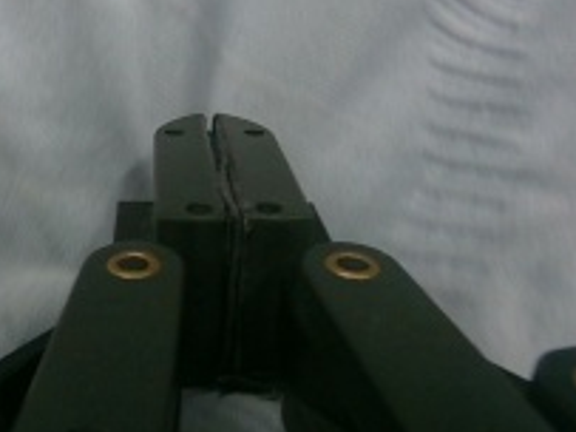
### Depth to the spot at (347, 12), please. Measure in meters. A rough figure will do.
approximately 0.18 m

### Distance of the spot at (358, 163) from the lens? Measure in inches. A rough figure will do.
approximately 6 in

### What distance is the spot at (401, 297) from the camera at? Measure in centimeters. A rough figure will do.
approximately 8 cm

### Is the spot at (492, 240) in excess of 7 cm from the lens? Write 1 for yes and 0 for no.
1

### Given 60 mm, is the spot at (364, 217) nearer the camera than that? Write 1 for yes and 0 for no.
0

